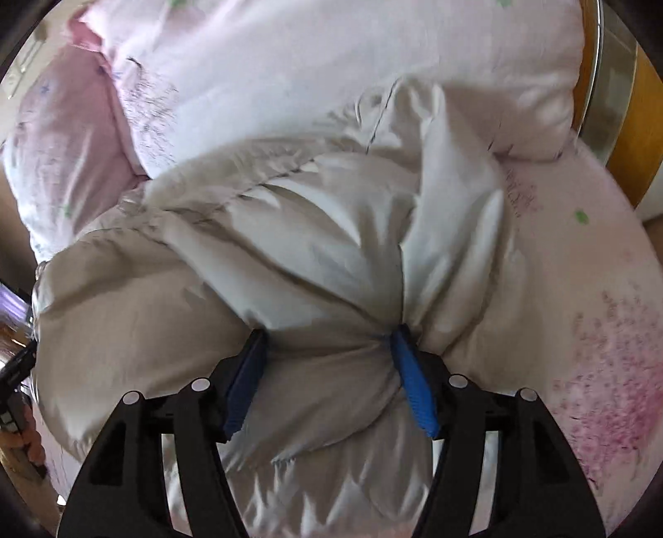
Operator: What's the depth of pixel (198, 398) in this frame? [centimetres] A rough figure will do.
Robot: 6 centimetres
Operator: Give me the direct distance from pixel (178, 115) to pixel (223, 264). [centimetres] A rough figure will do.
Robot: 20 centimetres
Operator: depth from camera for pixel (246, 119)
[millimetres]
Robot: 190 millimetres
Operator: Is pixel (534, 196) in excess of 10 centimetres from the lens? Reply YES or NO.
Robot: YES
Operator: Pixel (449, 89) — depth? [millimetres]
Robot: 155 millimetres
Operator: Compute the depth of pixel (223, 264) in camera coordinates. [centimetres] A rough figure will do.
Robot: 12 centimetres
